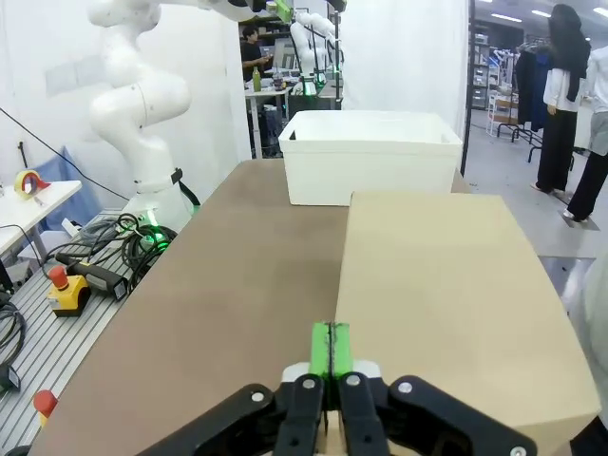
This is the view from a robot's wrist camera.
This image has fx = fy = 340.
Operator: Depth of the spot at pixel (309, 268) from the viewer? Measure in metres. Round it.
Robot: 0.5 m.
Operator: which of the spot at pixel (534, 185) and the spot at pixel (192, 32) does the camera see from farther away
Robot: The spot at pixel (534, 185).
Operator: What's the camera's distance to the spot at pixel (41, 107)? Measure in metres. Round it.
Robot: 1.8 m.
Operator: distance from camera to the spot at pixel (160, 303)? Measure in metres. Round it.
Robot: 0.5 m.
